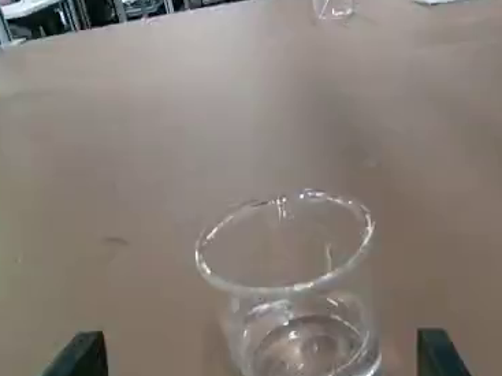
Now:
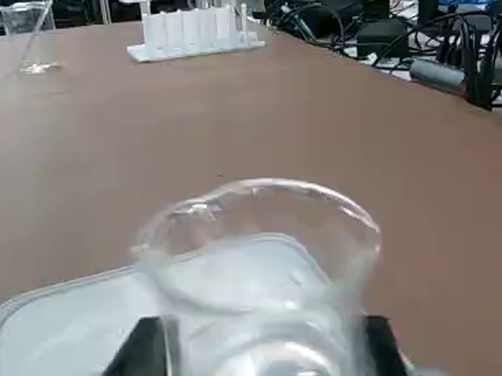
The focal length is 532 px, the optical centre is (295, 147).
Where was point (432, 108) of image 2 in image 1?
out of view
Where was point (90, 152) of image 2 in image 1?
[454, 73]
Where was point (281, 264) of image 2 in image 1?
out of view
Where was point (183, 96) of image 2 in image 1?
out of view
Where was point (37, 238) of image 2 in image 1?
[471, 133]
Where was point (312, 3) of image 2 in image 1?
out of view
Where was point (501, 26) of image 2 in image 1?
out of view
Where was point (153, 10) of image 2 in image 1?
out of view
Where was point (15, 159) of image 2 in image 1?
[386, 80]
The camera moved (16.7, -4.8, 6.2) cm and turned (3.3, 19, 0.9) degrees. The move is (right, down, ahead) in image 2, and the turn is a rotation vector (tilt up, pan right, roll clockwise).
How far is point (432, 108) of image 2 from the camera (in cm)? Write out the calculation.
In image 1: out of view, so can't triangulate
Estimated depth ~ 57.4 cm
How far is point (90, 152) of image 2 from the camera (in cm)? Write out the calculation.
In image 1: (454, 73)
Lens distortion: small
Without the rotation = (454, 73) rotated by (-3.3, -19, -0.9) degrees = (272, 106)
Disparity in x = 272 - 90 = 182 px
Pixels from centre = 272 - 295 = -23 px
Depth = (focal length * move right - pixels from centre * move ahead) / disparity = (532 * 16.7 - (-23) * 6.2) / 182 = (8884.4 - (-142.6)) / 182 = 9027 / 182 = 49.6 cm
